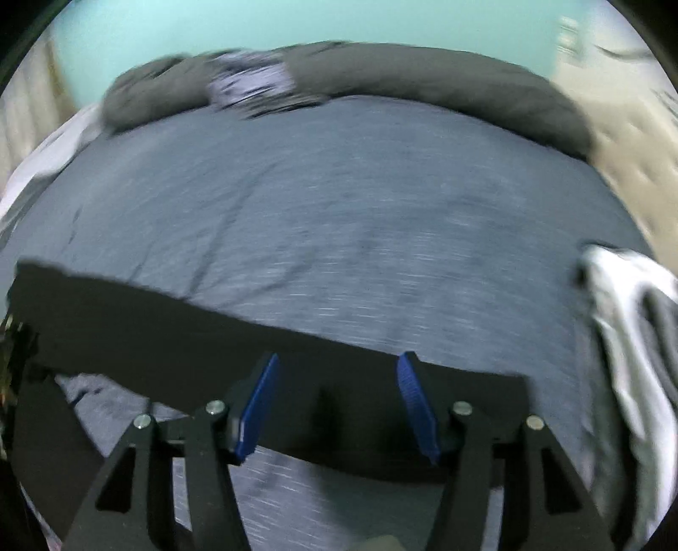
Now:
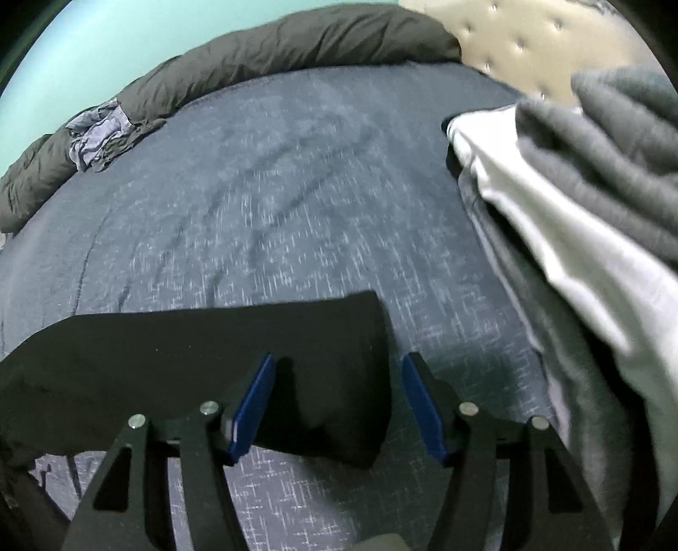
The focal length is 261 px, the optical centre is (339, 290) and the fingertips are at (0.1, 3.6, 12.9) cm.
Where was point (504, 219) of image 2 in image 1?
[602, 341]
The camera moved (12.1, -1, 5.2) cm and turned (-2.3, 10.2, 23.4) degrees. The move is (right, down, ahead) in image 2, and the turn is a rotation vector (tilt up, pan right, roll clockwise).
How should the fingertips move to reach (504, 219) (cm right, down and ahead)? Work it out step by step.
In image 1: (602, 341)
Lens distortion: too large to triangulate
Estimated depth ≈ 16.0 cm
Right of the camera ≈ 12.3 cm
Down from the camera ≈ -5.3 cm
Offset = (right, down, depth) - fingertips = (12.3, -5.3, 16.0) - (0.1, 3.6, 12.9) = (12.2, -8.9, 3.1) cm
Would the fingertips close on that exact spot? no
